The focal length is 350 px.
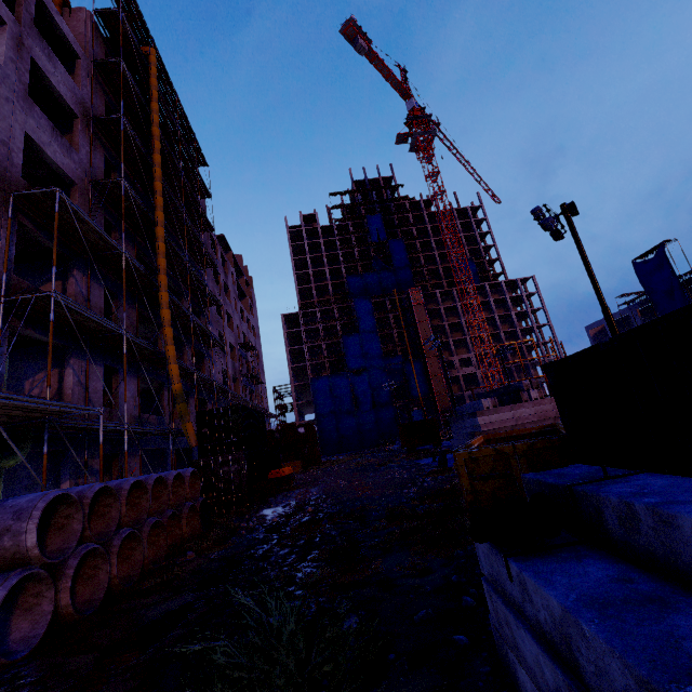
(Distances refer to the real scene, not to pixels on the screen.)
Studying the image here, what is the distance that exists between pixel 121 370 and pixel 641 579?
20.0 m

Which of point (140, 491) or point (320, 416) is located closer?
point (140, 491)

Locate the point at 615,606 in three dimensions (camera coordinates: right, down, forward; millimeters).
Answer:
(1324, 1276, 1698)

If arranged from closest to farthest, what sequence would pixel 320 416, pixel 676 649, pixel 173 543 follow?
1. pixel 676 649
2. pixel 173 543
3. pixel 320 416

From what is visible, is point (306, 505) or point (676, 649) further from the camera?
point (306, 505)

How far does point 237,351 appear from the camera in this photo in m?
43.6

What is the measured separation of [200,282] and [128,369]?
11.7 m

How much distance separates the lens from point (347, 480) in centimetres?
1933

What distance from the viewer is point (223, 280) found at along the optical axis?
42.8 meters

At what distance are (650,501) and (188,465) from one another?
55.5ft

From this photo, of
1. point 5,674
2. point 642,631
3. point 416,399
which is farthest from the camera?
point 416,399

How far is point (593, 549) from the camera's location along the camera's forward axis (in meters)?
2.36

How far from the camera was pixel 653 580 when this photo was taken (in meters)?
1.86

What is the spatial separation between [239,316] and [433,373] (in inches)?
1641

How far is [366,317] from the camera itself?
75.8 metres

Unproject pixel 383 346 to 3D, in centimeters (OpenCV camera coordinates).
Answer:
(801, 12, 7425)

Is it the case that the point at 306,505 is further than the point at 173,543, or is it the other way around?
the point at 306,505

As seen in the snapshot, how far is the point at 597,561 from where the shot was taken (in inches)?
86.0

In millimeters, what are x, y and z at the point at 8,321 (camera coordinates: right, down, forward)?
(-10101, -727, 10344)

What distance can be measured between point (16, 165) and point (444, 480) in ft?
65.2

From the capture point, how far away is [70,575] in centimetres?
591

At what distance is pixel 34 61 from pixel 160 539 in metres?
19.8

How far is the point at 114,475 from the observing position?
15.7 metres
